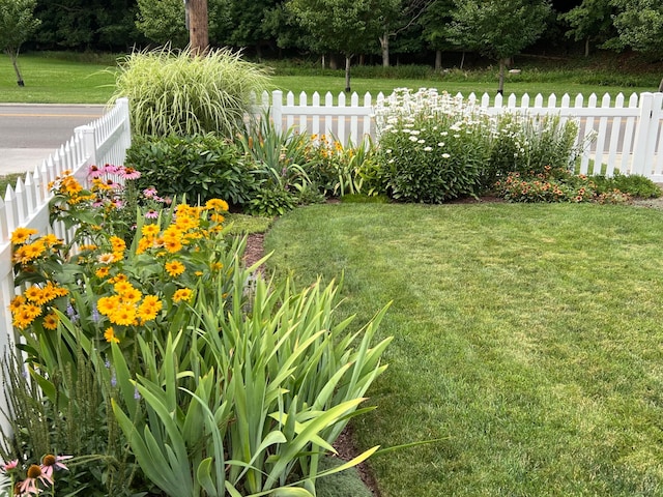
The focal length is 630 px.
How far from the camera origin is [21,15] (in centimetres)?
2186

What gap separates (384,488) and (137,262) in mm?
1413

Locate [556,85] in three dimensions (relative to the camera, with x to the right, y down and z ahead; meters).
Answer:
(9.48, -6.86, 26.53)

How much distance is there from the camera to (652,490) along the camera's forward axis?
2521 millimetres

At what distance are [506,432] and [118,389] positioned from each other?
1.72 metres

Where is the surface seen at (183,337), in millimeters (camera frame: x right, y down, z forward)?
(-625, 375, 2672)

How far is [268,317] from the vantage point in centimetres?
287

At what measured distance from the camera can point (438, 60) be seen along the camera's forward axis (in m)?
37.2

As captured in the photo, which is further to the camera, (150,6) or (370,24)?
(150,6)

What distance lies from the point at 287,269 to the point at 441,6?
35.2 meters

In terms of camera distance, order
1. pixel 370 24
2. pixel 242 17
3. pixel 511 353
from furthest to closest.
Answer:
pixel 242 17, pixel 370 24, pixel 511 353

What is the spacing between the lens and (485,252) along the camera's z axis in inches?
215

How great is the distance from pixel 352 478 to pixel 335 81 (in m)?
26.5

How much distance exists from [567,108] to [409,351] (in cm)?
562

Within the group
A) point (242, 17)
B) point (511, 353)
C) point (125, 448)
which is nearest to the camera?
point (125, 448)

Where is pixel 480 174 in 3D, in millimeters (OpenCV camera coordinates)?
(1747, -871, 7414)

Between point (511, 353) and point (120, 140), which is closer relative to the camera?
point (511, 353)

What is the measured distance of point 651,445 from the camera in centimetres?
281

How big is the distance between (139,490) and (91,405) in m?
0.37

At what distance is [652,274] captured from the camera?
16.1 ft

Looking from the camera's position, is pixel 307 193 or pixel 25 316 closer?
pixel 25 316

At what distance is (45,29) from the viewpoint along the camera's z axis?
1778 inches

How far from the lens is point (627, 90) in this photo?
82.2 feet
